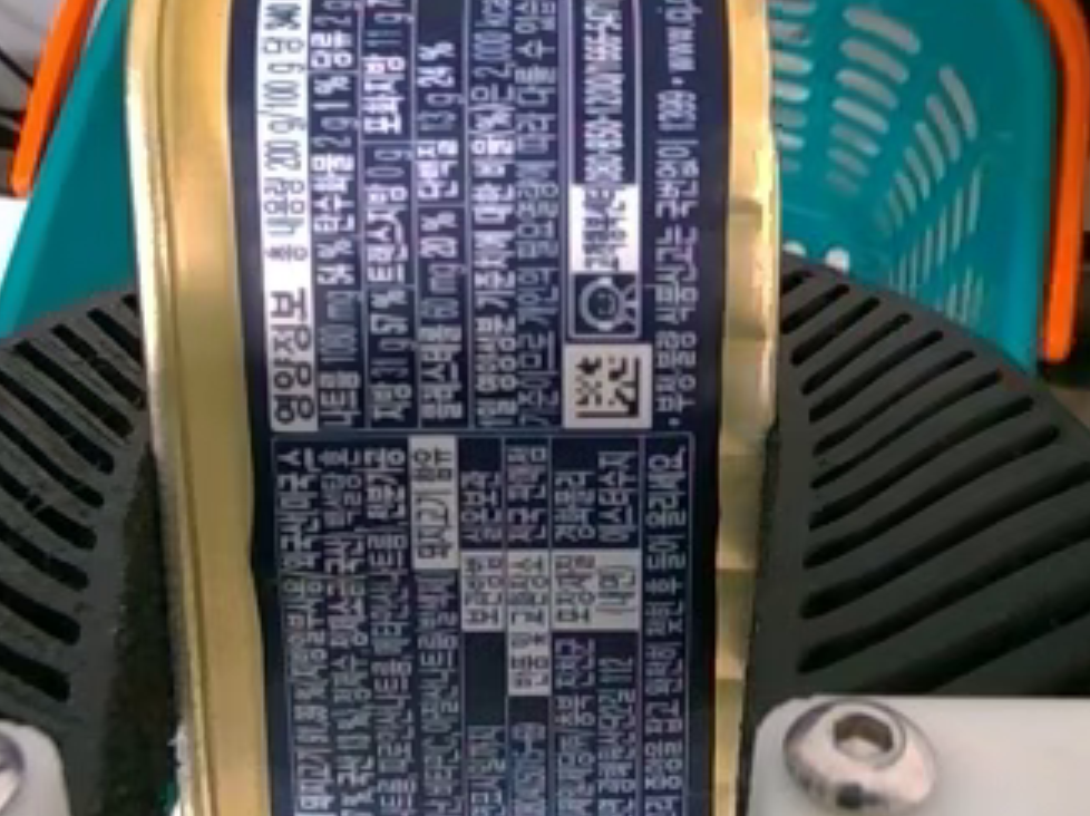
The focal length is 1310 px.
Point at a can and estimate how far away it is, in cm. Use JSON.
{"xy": [453, 182], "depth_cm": 9.9}
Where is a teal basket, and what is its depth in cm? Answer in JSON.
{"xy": [914, 85], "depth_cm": 40.1}
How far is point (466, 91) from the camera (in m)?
0.099
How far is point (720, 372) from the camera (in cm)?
10.2
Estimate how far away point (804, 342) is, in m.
0.115
